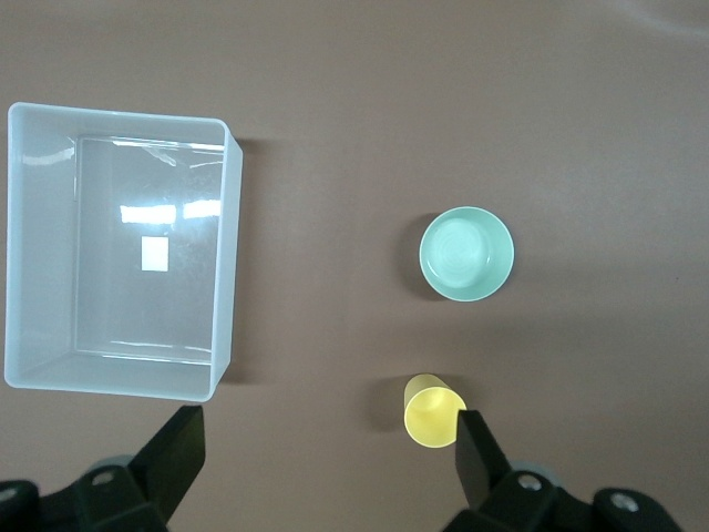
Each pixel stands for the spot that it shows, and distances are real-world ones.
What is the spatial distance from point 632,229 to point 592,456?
0.33 metres

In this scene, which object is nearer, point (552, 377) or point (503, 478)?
point (503, 478)

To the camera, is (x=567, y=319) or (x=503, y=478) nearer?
(x=503, y=478)

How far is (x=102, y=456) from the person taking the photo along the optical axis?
23.65 inches

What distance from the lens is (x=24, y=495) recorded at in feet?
0.32

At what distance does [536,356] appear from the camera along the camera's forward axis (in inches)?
23.52

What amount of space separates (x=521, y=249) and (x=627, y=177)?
6.86 inches

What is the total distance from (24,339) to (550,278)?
0.67 meters

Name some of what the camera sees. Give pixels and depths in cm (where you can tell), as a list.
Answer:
- cup (434,409): 56.3 cm
- clear bin (144,266)
- bowl (465,254): 58.5 cm

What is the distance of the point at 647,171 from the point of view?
1.901 feet

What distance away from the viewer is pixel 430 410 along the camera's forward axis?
563 millimetres

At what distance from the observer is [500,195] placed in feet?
1.90

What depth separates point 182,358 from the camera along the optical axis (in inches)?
23.33

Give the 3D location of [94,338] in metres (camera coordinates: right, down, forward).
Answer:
(-0.364, 0.094, 0.589)

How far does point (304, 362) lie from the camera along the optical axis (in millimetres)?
595

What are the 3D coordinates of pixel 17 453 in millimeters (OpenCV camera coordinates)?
(-478, 257, 599)

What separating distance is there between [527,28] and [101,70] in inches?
22.30
